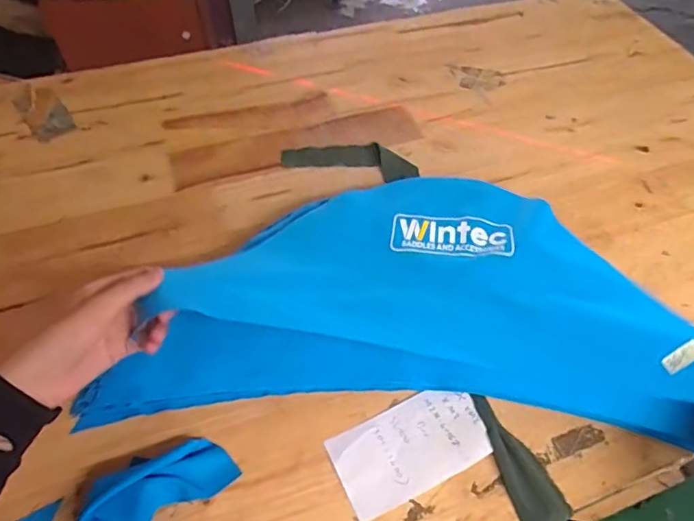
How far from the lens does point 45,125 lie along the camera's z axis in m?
0.72

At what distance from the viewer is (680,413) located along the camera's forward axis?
0.41 meters

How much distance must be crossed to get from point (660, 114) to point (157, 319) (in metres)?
0.76

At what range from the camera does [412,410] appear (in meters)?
0.47

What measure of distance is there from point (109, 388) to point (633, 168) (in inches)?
26.82

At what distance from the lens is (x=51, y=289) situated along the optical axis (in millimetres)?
556

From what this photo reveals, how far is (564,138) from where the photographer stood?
716mm

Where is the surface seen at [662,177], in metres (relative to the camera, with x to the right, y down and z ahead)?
(0.426, -0.112, 0.665)

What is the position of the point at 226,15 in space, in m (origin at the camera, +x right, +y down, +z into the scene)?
(-0.492, -1.005, 2.111)

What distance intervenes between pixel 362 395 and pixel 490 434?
0.12 meters

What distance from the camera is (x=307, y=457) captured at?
0.45 m

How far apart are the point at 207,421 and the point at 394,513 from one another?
0.611 ft

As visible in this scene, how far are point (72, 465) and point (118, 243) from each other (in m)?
0.25

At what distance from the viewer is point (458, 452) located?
0.45m

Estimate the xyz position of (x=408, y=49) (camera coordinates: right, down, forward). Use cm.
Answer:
(10.2, -34.6, 83.0)

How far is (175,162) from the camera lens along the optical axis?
2.241 feet

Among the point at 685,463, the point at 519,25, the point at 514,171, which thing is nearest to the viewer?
the point at 514,171

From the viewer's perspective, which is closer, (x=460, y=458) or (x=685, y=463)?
(x=460, y=458)

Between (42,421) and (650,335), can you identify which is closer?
(42,421)

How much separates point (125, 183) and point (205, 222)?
12.2cm

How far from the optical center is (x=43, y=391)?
0.38 meters

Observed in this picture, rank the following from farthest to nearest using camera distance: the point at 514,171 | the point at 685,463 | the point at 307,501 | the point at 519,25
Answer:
the point at 685,463 > the point at 519,25 > the point at 514,171 > the point at 307,501
